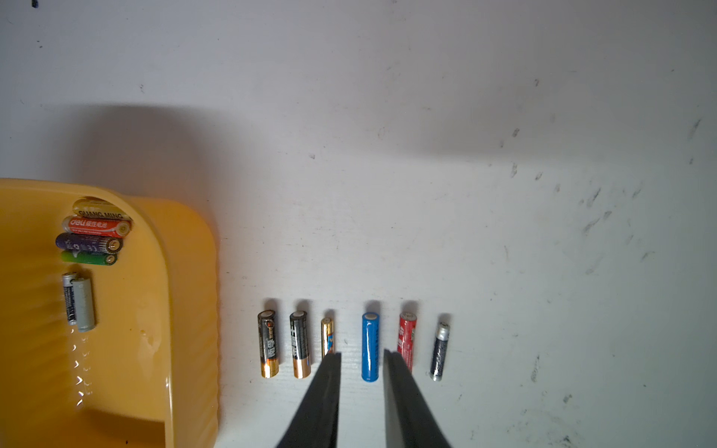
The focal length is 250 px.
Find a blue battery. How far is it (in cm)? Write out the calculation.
Position in the image: (369, 329)
Endpoints: (369, 381), (371, 312)
Size in the image = sqrt((371 - 369)^2 + (381 - 312)^2) = 69 px
Real size: about 5.1 cm
Depth = focal length * real size / size in the image = 250 * 5.1 / 69 = 18.5 cm
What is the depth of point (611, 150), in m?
0.176
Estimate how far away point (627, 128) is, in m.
0.174
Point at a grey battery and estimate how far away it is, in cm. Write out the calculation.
Position in the image: (444, 329)
Endpoints: (434, 381), (444, 322)
Size in the image = sqrt((444 - 434)^2 + (381 - 322)^2) = 60 px
Real size: about 4.5 cm
Depth = focal length * real size / size in the image = 250 * 4.5 / 60 = 18.8 cm
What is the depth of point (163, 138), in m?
0.202
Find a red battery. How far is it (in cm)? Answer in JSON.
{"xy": [407, 325], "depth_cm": 18.8}
